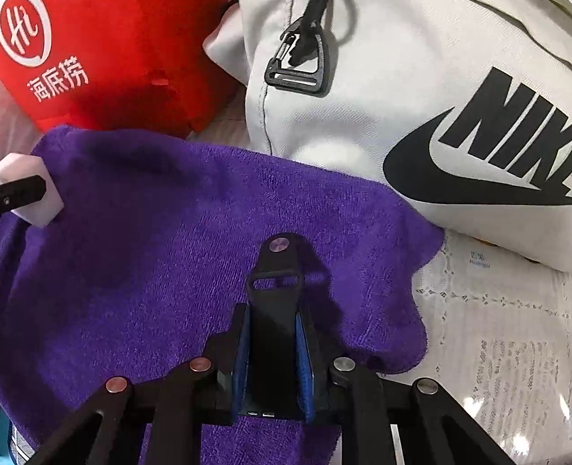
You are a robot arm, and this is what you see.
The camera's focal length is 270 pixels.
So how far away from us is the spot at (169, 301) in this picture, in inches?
5.4 inches
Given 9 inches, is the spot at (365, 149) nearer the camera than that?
yes
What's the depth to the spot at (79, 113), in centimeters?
16.9 centimeters
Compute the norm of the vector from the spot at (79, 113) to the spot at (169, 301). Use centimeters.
18.2 centimeters
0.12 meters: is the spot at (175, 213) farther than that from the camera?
yes
